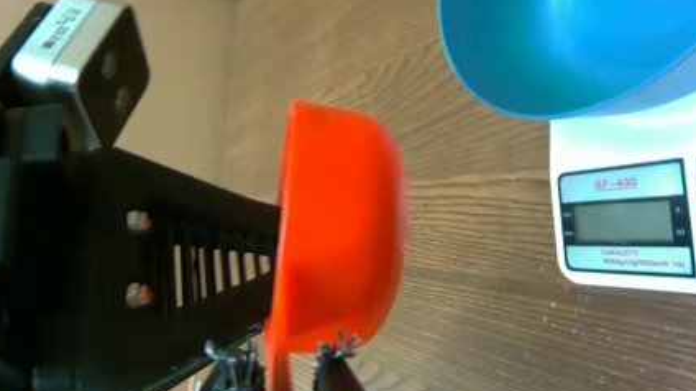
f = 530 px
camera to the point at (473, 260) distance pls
Approximately 40.0 cm.
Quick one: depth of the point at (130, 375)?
12.5 cm, roughly.
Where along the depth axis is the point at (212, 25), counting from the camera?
90.5 cm or so.
